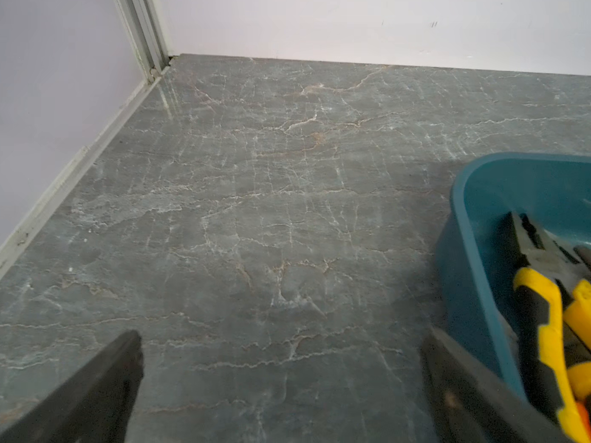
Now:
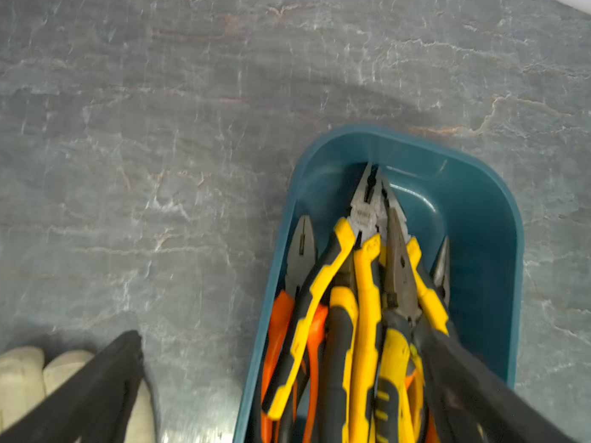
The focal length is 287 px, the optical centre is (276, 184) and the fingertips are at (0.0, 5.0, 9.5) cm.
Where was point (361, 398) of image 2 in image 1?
out of view
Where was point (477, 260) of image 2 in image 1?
out of view
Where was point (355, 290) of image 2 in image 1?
out of view
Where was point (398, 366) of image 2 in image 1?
out of view
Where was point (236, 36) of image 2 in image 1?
[326, 145]
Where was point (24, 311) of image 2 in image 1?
out of view
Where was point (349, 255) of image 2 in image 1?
[563, 314]
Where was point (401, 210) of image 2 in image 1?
out of view
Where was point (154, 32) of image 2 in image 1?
[258, 154]
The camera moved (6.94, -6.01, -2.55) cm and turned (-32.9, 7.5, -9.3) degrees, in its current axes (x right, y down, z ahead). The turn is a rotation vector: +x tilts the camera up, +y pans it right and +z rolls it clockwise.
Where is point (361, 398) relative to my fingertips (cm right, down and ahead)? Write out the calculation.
Match in image 1: out of view, so can't triangulate
Estimated depth ~ 17.5 cm
Right of the camera ~ 5.2 cm
Down from the camera ~ 12.2 cm
Offset = (right, down, depth) - fingertips = (5.2, 12.2, 17.5) - (0.0, 5.0, 9.5) = (5.2, 7.2, 8.0) cm
Between the fingers? no
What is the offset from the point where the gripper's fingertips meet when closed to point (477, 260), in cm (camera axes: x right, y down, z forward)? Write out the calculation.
Match in image 1: out of view, so can't triangulate
Estimated depth ~ 21.6 cm
Right of the camera ~ 15.1 cm
Down from the camera ~ 5.4 cm
Offset = (right, down, depth) - fingertips = (15.1, 5.4, 21.6) - (0.0, 5.0, 9.5) = (15.1, 0.4, 12.1) cm
Between the fingers? no
